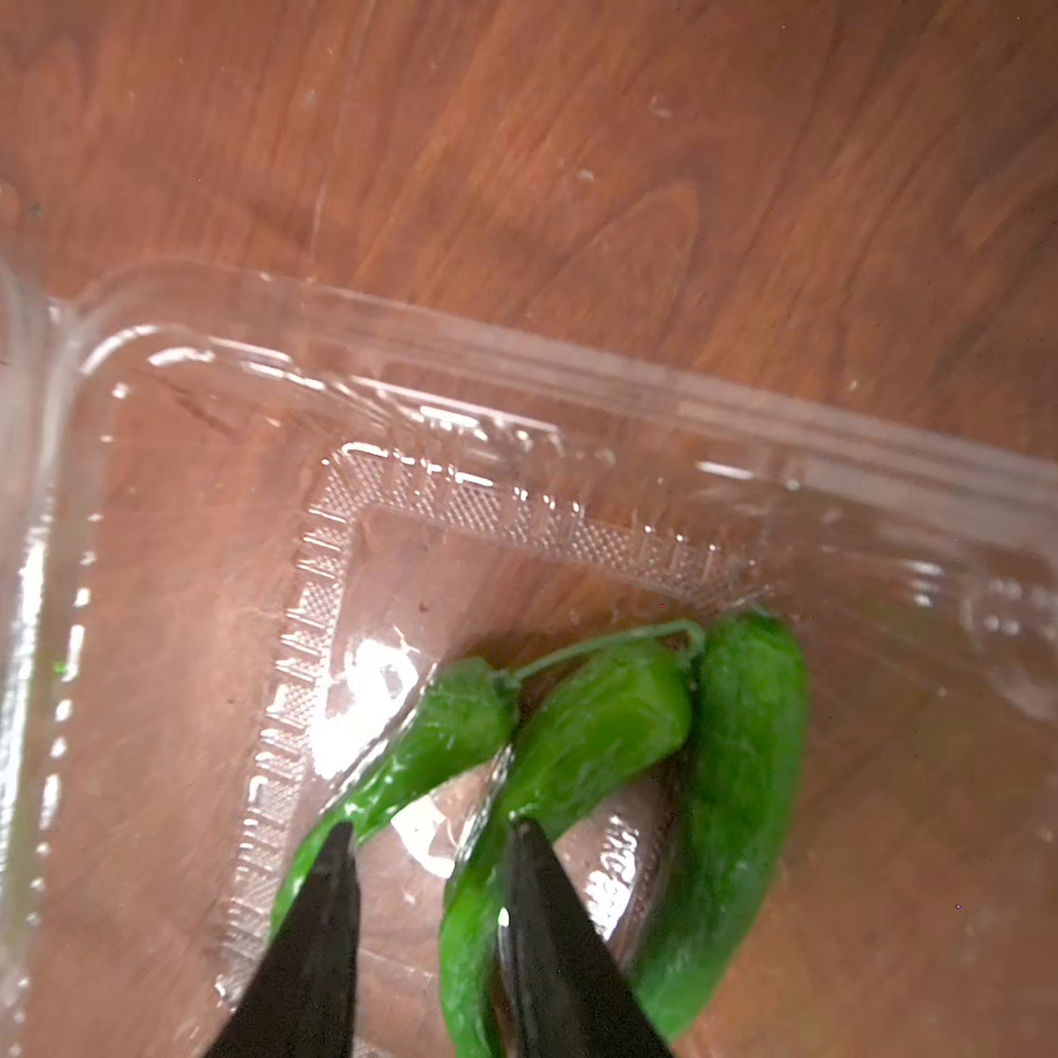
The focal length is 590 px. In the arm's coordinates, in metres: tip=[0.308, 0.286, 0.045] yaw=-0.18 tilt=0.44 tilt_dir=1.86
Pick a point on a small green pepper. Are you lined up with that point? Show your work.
Small green pepper: pixel (752, 677)
Where the gripper would land: (478, 781)
Gap right in the image ≈ 0.048 m
Gap up in the image ≈ 0.026 m
Image right, in the arm's axes = (cos(yaw), sin(yaw)) = (cos(-0.18), sin(-0.18)) = (0.984, -0.179)
Image up, in the arm's axes = (-sin(yaw), cos(yaw)) = (0.179, 0.984)
Move = gap right * image right + gap up * image up = 0.048 * (0.984, -0.179) + 0.026 * (0.179, 0.984) = (0.052, 0.017) m
Goal = tip + move = (0.308, 0.286) + (0.052, 0.017) = (0.360, 0.303) m
Distance to move = sqrt(0.052^2 + 0.017^2) = 0.055 m
Lined up (within 0.02 m)? 0.055 >= 0.02, so no
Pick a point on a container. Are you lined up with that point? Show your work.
Container: pixel (141, 531)
Where the gripper would land: (478, 781)
Gap right in the image ≈ -0.081 m
Gap up in the image ≈ 0.045 m
Image right, in the arm's axes = (cos(yaw), sin(yaw)) = (cos(-0.18), sin(-0.18)) = (0.984, -0.179)
Image up, in the arm's axes = (-sin(yaw), cos(yaw)) = (0.179, 0.984)
Move = gap right * image right + gap up * image up = -0.081 * (0.984, -0.179) + 0.045 * (0.179, 0.984) = (-0.072, 0.059) m
Goal = tip + move = (0.308, 0.286) + (-0.072, 0.059) = (0.236, 0.345) m
Distance to move = sqrt((-0.072)^2 + 0.059^2) = 0.093 m
Lined up (within 0.02 m)? 0.093 >= 0.02, so no
